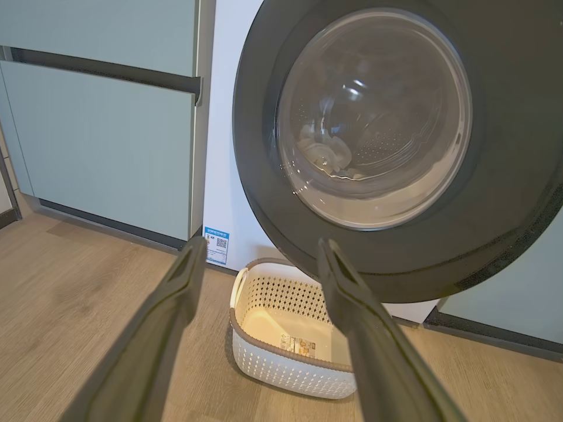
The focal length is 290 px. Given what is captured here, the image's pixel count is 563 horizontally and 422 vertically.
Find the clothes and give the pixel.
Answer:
[323, 154]

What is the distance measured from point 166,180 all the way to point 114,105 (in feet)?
0.670

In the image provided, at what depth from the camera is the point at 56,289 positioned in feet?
2.192

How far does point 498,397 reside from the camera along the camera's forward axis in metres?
0.674

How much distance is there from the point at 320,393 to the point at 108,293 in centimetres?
53.7

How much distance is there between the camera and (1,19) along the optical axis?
1.858 feet

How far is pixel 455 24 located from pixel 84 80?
71.9 centimetres

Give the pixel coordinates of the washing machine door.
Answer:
(519, 147)

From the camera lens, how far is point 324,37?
1.626ft

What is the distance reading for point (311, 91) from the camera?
55.6cm

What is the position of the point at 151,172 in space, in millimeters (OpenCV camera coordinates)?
(-317, -96, 690)

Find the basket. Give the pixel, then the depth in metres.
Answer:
[285,368], 0.514 metres

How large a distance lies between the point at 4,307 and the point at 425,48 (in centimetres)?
99.5

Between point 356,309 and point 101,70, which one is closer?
point 356,309

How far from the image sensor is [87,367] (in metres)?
0.541

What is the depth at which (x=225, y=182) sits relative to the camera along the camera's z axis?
2.171 ft

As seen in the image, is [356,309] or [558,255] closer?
[356,309]

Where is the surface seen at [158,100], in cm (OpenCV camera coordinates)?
(-26.3, -23.7, 59.7)

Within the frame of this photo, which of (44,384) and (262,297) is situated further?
(262,297)

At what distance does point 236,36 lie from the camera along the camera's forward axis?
1.663 feet
